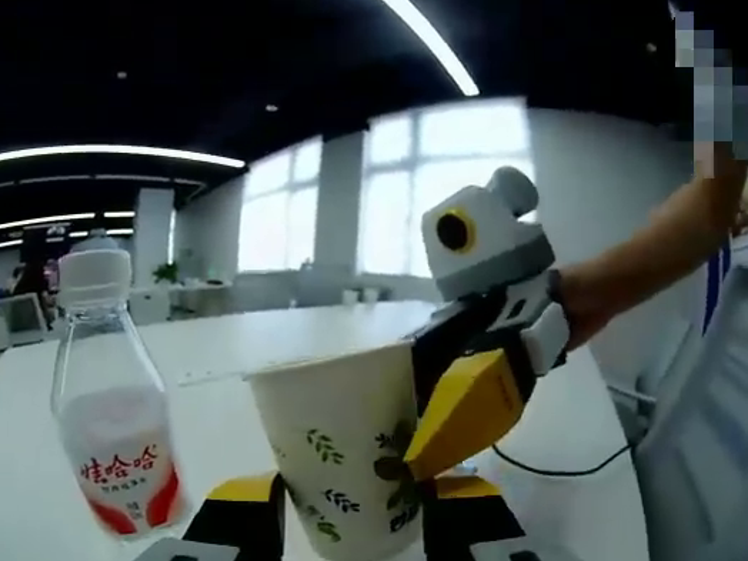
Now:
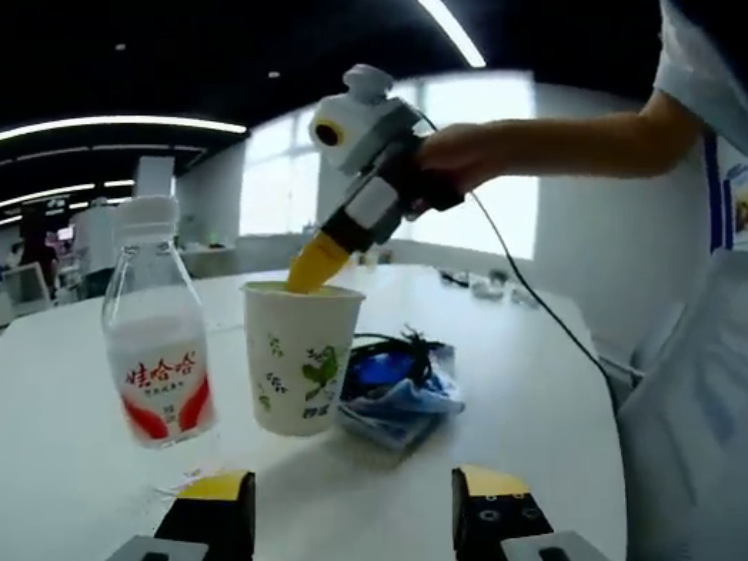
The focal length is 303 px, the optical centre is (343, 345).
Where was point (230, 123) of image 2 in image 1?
[229, 157]
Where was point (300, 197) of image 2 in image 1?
[298, 234]
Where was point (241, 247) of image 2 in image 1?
[240, 284]
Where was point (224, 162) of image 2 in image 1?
[223, 196]
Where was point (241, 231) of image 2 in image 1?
[240, 268]
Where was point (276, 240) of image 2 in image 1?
[274, 277]
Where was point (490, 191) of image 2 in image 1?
hidden
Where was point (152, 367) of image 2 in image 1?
[106, 463]
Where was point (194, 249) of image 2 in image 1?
[193, 285]
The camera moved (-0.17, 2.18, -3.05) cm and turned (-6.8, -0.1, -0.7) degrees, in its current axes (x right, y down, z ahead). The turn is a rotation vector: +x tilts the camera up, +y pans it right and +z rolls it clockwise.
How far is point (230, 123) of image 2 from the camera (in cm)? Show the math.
Match in image 1: (229, 157)
Lens distortion: too large to triangulate
Depth ~ 329.6 cm
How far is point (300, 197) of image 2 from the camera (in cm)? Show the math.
Match in image 1: (298, 234)
Lens distortion: too large to triangulate
Depth ~ 339.2 cm
